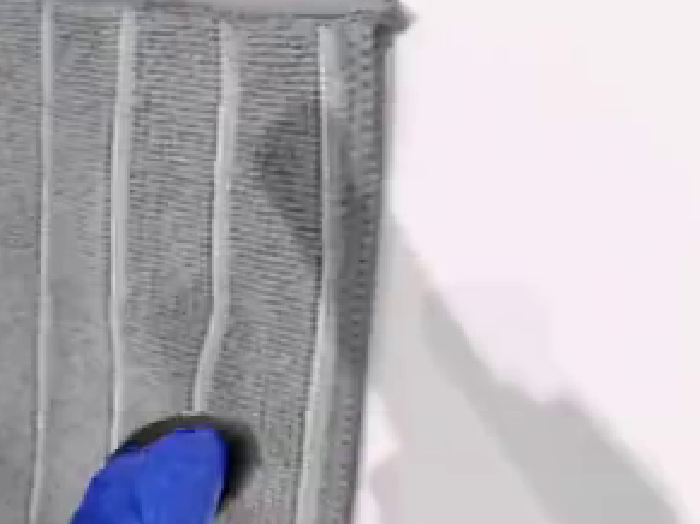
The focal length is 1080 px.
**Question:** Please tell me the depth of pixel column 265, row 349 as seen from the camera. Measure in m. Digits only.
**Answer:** 0.193

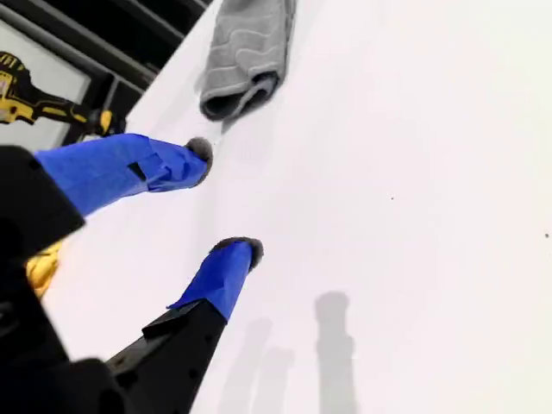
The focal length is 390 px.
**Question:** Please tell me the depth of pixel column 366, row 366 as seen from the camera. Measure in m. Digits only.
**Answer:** 0.157

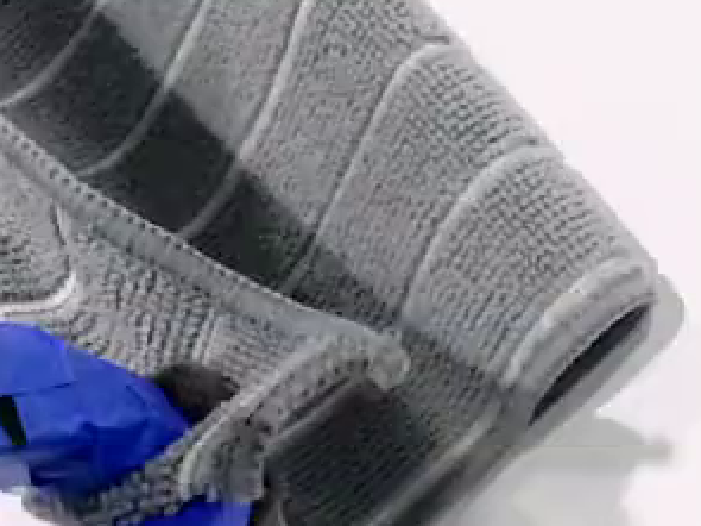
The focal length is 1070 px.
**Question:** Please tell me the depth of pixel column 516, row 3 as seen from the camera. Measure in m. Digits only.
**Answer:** 0.194

